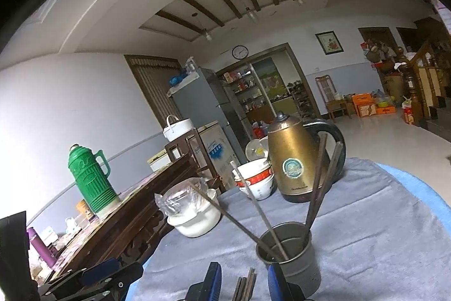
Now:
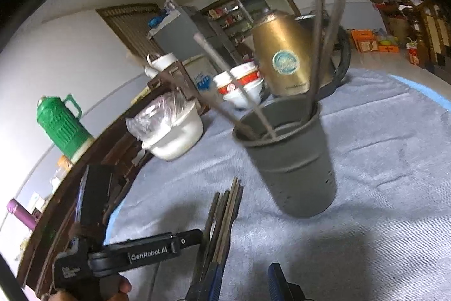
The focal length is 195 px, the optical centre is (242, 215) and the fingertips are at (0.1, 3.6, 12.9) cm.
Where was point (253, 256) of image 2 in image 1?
out of view
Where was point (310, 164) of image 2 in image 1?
[303, 271]
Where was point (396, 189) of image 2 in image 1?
[361, 279]
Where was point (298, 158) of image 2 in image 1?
[296, 269]
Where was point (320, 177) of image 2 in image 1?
[309, 277]
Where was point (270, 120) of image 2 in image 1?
[279, 237]
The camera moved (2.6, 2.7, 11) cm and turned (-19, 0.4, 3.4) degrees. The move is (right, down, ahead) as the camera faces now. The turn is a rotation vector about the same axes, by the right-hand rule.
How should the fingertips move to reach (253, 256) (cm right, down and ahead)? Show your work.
In image 1: out of view, so can't triangulate
Depth ≈ 19.4 cm
Right of the camera = (x - centre x) × depth / focal length = (253 - 242) × 19.4 / 195 = 1.1 cm
Down from the camera = (y - centre y) × depth / focal length = (256 - 215) × 19.4 / 195 = 4.1 cm
From the fingertips = (right, down, depth) - fingertips = (1.1, 4.1, 19.4) - (0.1, 3.6, 12.9) = (1.0, 0.5, 6.5) cm
Between the fingers? no
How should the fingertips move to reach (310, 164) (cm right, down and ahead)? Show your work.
In image 1: (303, 271)
Lens distortion: too large to triangulate
Depth ≈ 14.2 cm
Right of the camera ≈ 5.3 cm
Down from the camera ≈ -4.0 cm
From the fingertips = (right, down, depth) - fingertips = (5.3, -4.0, 14.2) - (0.1, 3.6, 12.9) = (5.2, -7.6, 1.3) cm
Between the fingers? no
